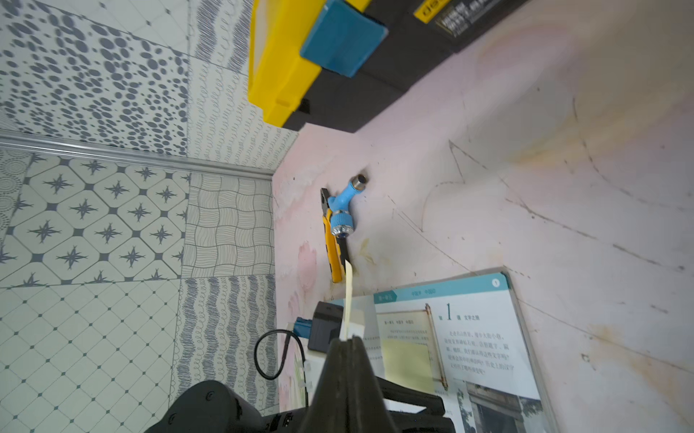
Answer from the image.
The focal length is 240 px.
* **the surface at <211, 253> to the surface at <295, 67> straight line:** 0.67 m
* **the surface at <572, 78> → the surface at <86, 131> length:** 0.94 m
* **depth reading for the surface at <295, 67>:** 0.25 m
